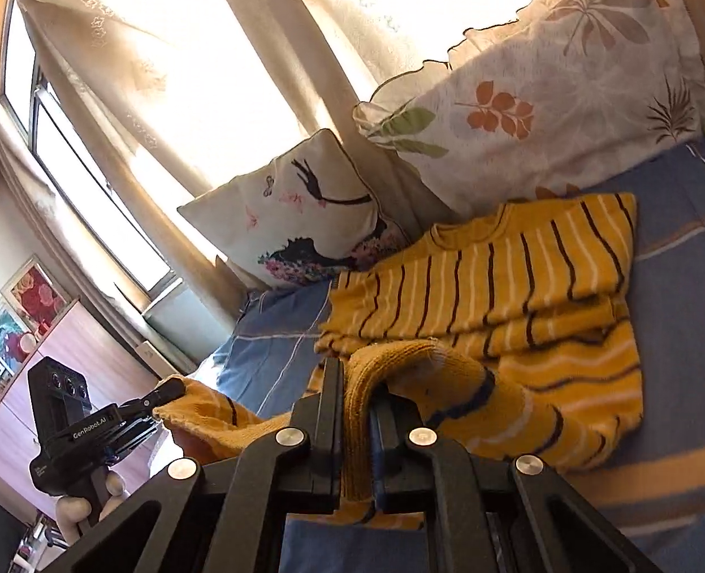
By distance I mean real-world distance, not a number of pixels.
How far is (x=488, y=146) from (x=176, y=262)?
0.745 metres

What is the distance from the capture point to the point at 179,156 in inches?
26.16

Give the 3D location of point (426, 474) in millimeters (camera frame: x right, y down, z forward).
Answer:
(17, 44, 71)

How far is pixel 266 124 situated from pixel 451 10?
1.174 ft

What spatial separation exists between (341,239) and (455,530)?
0.522 meters

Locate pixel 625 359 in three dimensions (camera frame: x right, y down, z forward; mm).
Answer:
(192, 53, 185)

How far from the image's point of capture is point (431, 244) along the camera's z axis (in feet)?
1.649

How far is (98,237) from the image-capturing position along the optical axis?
1.478m

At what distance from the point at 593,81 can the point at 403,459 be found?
1.334 ft

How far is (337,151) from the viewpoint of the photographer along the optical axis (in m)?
0.446

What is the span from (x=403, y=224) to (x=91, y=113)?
2.825 feet

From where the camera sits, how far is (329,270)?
2.031ft

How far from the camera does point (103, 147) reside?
675 mm

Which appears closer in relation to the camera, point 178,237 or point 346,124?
point 346,124

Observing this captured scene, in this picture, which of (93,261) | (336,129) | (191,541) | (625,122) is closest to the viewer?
(191,541)

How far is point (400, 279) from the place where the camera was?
447 millimetres

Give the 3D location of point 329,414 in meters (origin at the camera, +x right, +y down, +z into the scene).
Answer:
(-0.006, 0.035, 0.090)

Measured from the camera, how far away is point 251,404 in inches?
19.73

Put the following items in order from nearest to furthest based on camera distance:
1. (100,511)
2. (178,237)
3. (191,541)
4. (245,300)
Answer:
(191,541)
(100,511)
(178,237)
(245,300)

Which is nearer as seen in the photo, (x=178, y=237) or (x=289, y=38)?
(x=289, y=38)

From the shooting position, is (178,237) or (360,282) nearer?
(360,282)

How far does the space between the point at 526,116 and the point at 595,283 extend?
8.60 inches

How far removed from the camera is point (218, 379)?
25.67 inches
